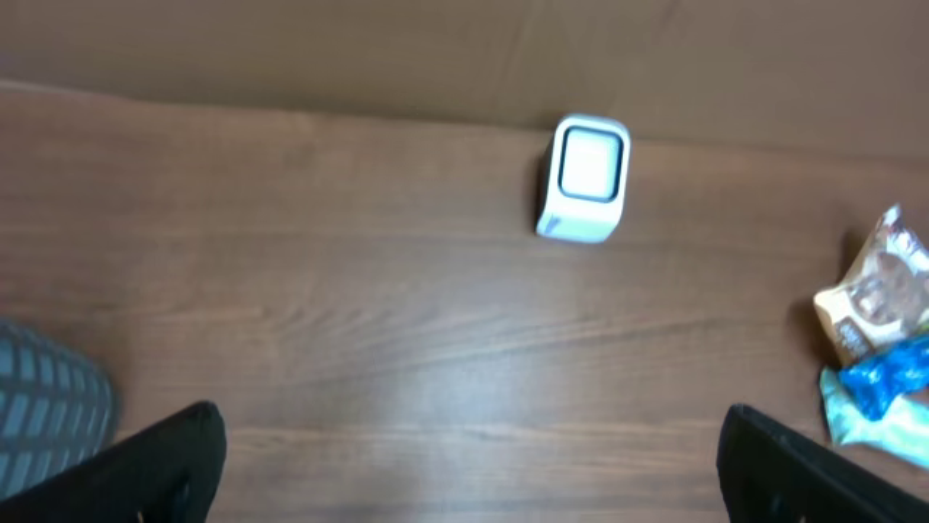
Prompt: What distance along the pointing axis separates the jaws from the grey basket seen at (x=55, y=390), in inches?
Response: 7.4 inches in the pointing direction.

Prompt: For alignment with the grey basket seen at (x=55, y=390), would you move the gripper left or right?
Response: From what I can see, left.

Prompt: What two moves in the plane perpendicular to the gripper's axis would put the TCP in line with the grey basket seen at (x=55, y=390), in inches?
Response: Go 11.6 inches left and 6.1 inches down.

